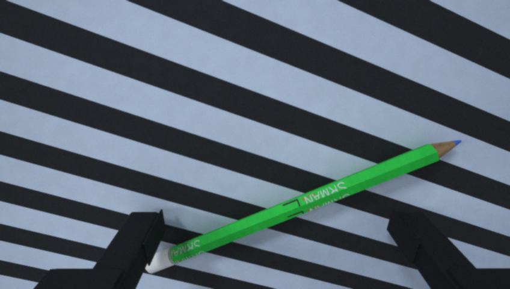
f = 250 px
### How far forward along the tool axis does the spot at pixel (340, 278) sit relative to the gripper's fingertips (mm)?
About 6 mm

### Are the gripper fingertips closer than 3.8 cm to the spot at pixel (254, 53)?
Nope

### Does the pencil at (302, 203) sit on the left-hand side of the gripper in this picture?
Nope

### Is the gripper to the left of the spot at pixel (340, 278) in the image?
Yep

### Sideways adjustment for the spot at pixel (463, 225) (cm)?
Right 9.2 cm

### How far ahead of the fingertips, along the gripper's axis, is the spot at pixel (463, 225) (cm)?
About 0.8 cm

